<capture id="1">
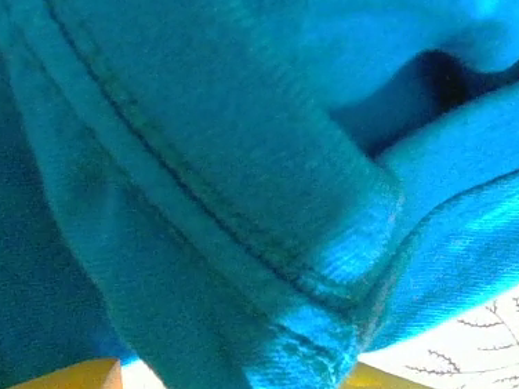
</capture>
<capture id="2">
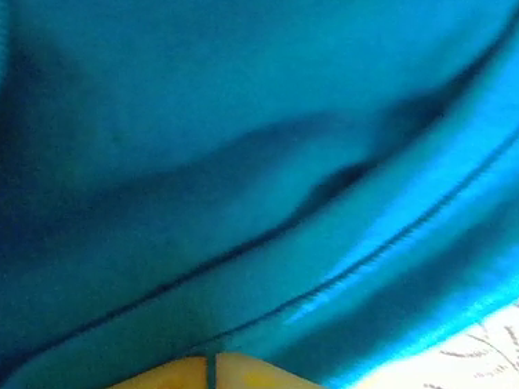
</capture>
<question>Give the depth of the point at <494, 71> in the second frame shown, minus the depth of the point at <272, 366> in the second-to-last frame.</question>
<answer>2.3 centimeters</answer>
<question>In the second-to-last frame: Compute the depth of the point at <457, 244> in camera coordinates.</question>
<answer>10.2 centimeters</answer>
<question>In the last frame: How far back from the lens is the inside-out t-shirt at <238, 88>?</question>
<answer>8.7 centimeters</answer>
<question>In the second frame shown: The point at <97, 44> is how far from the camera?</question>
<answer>7.7 centimeters</answer>
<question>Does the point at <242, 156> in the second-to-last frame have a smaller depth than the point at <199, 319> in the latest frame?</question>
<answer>Yes</answer>
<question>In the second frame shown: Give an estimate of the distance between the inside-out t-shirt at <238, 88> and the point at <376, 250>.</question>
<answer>4.6 centimeters</answer>
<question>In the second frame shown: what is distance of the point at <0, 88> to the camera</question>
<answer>7.5 centimeters</answer>
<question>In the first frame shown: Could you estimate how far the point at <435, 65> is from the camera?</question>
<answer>10.2 centimeters</answer>
